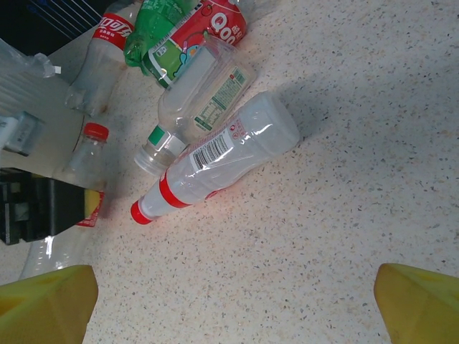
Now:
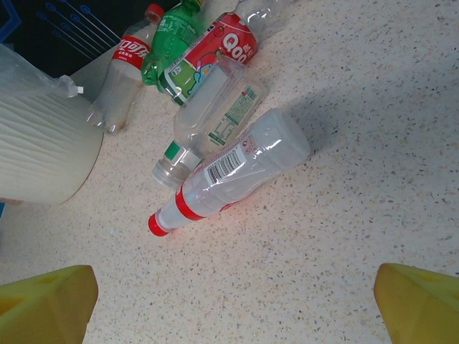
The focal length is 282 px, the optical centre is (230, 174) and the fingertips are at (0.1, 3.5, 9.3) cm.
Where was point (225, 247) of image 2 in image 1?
[211, 235]
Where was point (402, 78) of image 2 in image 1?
[394, 64]
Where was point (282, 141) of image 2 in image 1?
[272, 126]
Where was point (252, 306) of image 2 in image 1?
[238, 295]
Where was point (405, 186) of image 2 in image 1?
[395, 174]
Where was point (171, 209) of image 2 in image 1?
[155, 196]
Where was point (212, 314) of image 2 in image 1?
[197, 303]
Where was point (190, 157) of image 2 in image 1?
[175, 142]
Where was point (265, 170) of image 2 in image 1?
[253, 156]
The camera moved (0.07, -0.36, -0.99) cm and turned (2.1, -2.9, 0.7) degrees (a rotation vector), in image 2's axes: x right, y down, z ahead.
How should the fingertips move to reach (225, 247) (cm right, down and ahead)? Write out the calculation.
Same point in image 1: (211, 235)
Lens distortion: small
Without the rotation = (211, 235) rotated by (-2.1, 2.9, -0.7) degrees = (226, 246)
Shift in x = 226 − 225 = 1 px, too small to triangulate
Estimated depth ≈ 29.9 cm
Right of the camera = (x − centre x) × depth / focal length = (225 − 230) × 29.9 / 282 = -0.5 cm
Down from the camera = (y − centre y) × depth / focal length = (247 − 174) × 29.9 / 282 = 7.7 cm
From the fingertips = (right, down, depth) − fingertips = (-0.5, 7.7, 29.9) − (0.1, 3.5, 9.3) = (-0.6, 4.2, 20.6) cm
Between the fingers? no
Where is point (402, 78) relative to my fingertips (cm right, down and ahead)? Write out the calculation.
Same point in image 1: (394, 64)
Lens distortion: small
Without the rotation = (394, 64) rotated by (-2.1, 2.9, -0.7) degrees = (410, 70)
Shift in x = 410 − 402 = 8 px, too small to triangulate
Estimated depth ≈ 25.2 cm
Right of the camera ≈ 15.6 cm
Down from the camera ≈ -8.8 cm
From the fingertips = (right, down, depth) − fingertips = (15.6, -8.8, 25.2) − (0.1, 3.5, 9.3) = (15.5, -12.3, 15.9) cm
Between the fingers? no
